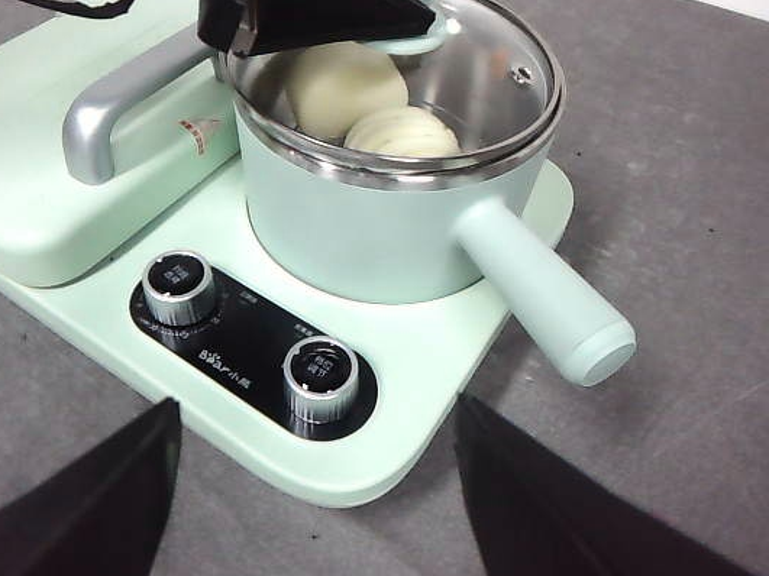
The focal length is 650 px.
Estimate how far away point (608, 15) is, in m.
0.617
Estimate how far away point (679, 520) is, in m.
0.312
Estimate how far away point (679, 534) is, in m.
0.074
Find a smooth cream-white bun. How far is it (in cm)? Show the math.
Position in the image: (342, 81)
Opposite edges: (293, 108), (391, 59)
Size in the image = √((391 - 293)² + (108 - 59)²) = 110 px
Actual size ≈ 5.8 cm
Distance = focal length · actual size / size in the image = 650 · 5.8 / 110 = 34.3 cm
